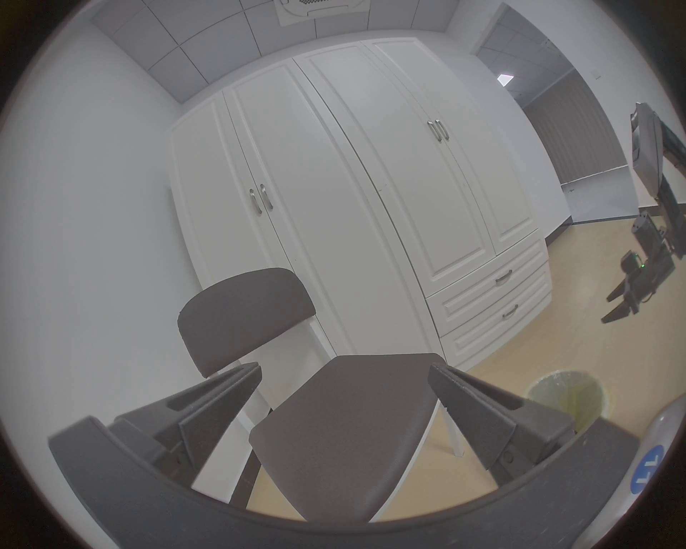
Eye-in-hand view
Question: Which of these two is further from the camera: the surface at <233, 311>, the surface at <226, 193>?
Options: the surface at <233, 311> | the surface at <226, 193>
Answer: the surface at <226, 193>

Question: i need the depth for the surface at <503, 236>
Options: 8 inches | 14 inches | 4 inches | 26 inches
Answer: 26 inches

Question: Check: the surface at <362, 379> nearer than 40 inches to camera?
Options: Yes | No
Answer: Yes

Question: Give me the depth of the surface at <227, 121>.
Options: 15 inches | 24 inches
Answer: 24 inches

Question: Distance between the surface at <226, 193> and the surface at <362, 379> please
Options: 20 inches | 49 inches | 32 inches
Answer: 32 inches

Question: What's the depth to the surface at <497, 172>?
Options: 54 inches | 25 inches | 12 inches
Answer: 25 inches

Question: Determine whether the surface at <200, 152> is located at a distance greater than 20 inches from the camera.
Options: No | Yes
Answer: Yes

